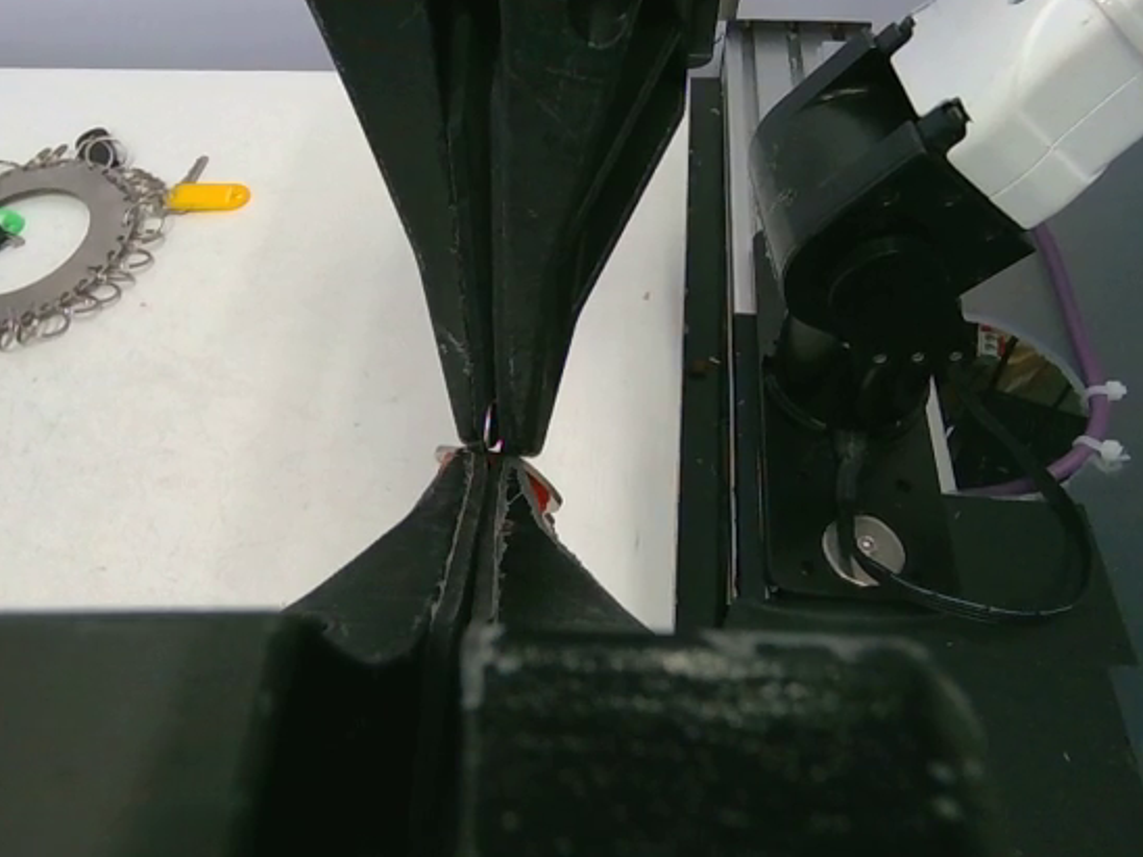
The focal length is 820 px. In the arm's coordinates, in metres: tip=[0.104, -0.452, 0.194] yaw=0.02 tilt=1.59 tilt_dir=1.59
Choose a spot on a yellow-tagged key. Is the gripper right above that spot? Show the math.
Yellow-tagged key: pixel (190, 197)
Going straight down, the gripper lands at: (489, 472)
Error right in the image ≈ -0.200 m
Error up in the image ≈ 0.303 m
Image right, in the arm's axes = (cos(yaw), sin(yaw)) = (cos(0.02), sin(0.02)) = (1.000, 0.020)
Image up, in the arm's axes = (-sin(yaw), cos(yaw)) = (-0.020, 1.000)
Move = error right × image right + error up × image up = -0.200 × (1.000, 0.020) + 0.303 × (-0.020, 1.000) = (-0.206, 0.299) m
Goal = tip + move = (0.104, -0.452) + (-0.206, 0.299) = (-0.102, -0.153) m
Distance to move = √((-0.206)² + 0.299²) = 0.363 m
Lined up (within 0.02 m)? 0.363 ≥ 0.02, so no
